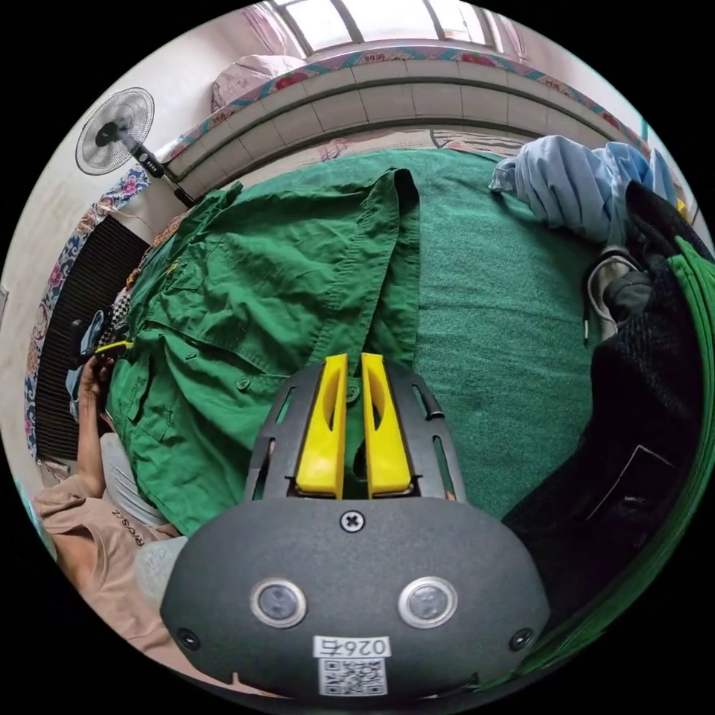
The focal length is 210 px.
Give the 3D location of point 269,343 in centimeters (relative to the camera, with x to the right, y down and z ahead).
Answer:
(-11.9, -2.6, 26.1)

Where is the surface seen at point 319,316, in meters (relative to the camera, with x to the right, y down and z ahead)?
(-0.051, -0.059, 0.252)

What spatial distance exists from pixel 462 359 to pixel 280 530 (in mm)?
218

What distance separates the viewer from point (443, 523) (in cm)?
4.3

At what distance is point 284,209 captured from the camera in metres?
0.344

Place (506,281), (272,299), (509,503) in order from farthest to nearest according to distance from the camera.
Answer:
(272,299) → (506,281) → (509,503)

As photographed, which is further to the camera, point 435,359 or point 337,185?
point 337,185

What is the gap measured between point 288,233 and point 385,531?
1.408 ft

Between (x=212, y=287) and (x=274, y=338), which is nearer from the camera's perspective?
(x=274, y=338)

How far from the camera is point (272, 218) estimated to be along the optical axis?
357mm

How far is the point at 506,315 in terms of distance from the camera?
20.8cm

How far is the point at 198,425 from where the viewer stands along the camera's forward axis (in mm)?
269

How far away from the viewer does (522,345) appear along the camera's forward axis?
196 mm

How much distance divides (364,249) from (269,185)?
1.539 feet

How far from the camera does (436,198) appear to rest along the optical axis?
28.1 cm

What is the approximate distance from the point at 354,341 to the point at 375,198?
0.231 m

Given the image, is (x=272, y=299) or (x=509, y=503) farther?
(x=272, y=299)

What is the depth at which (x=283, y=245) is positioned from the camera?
0.324 meters

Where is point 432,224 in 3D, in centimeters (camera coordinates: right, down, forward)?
(11.1, -21.3, 26.9)

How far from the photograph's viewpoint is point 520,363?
19.2 cm

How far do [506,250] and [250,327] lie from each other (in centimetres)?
38.1

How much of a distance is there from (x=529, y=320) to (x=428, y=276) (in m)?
0.138

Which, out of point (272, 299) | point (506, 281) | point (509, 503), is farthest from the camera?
point (272, 299)
